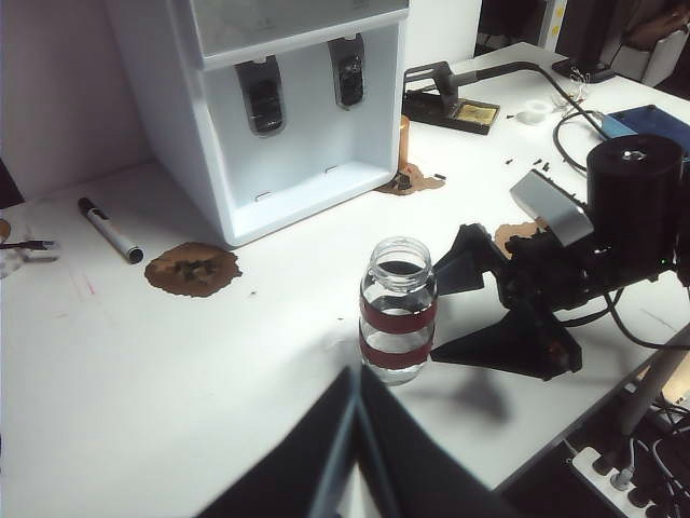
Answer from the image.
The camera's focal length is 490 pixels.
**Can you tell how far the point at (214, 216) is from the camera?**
Approximately 0.552 metres

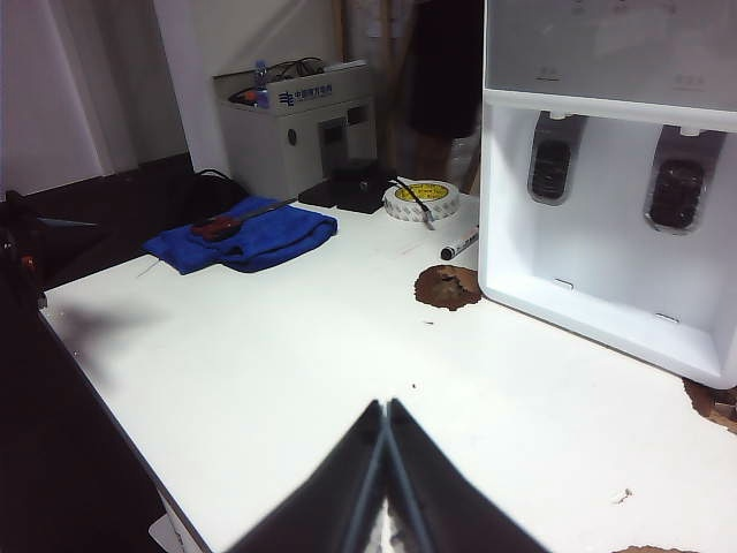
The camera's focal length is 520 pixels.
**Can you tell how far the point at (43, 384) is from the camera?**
Approximately 1.709 metres

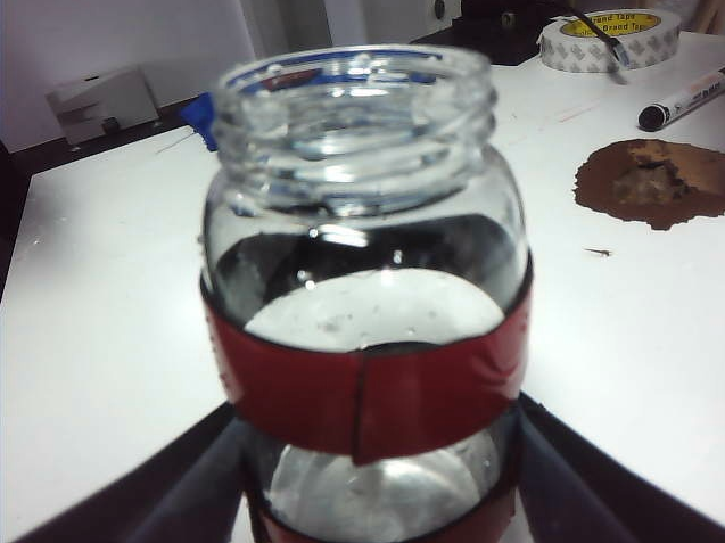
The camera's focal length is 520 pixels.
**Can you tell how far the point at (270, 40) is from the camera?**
Approximately 3.460 metres

